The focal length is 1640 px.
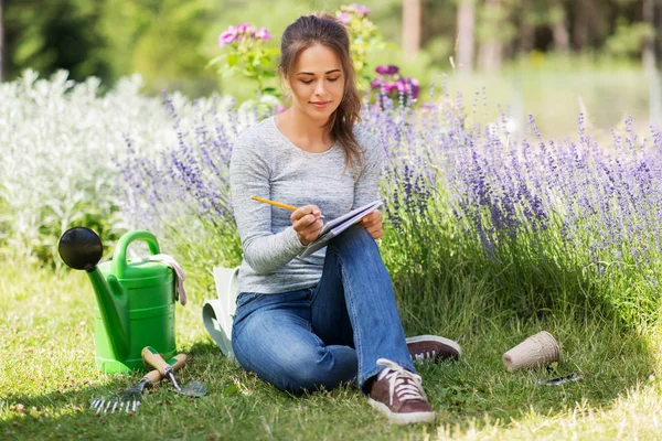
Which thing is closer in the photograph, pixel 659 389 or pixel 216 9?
pixel 659 389

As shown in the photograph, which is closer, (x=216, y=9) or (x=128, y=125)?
(x=128, y=125)

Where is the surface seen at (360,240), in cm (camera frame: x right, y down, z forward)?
(9, 6, 503)

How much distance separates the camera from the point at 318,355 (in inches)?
199

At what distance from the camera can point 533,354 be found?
551 centimetres

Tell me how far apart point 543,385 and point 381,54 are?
16.2 m

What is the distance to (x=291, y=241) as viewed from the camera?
4863 mm

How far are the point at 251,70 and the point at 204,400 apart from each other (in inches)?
145

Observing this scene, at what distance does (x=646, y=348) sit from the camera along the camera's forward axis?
18.8 ft

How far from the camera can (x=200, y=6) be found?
3966cm

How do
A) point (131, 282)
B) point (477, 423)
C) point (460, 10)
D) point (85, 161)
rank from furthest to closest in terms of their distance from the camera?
1. point (460, 10)
2. point (85, 161)
3. point (131, 282)
4. point (477, 423)

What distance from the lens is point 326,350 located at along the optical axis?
5113mm

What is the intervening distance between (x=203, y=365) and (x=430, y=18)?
51007 millimetres

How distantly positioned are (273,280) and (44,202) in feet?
12.9

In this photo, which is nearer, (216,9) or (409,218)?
(409,218)

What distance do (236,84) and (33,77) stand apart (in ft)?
48.4

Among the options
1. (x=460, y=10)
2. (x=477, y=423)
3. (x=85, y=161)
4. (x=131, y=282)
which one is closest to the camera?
(x=477, y=423)

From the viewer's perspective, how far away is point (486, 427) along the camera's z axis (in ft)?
15.0

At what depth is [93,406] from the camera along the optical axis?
505cm

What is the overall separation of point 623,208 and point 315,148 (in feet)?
4.11

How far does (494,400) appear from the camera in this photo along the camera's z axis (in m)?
5.06

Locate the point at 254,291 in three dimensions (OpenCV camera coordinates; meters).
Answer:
(-0.25, 0.24, 5.41)

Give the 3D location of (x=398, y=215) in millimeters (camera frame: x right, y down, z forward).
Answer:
(279, -20, 6730)
